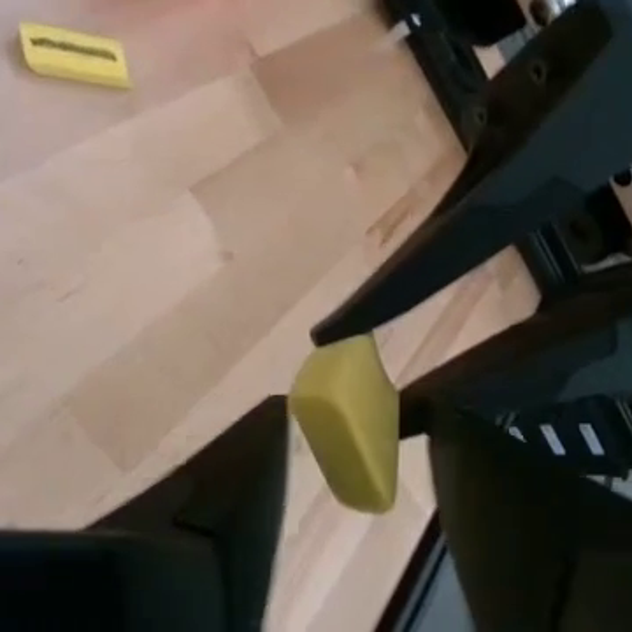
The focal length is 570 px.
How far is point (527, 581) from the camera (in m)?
0.067
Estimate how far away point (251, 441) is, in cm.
8.3
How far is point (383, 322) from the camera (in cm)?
12.0
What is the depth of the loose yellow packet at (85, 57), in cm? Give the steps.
Physical size ≈ 5.2 cm
Edges: (21, 47), (127, 64)
Size in pixels = √((127 - 21)² + (64 - 47)²) = 107 px
Distance from the camera = focal length × physical size / size in pixels = 570 × 5.2 / 107 = 27.7 cm
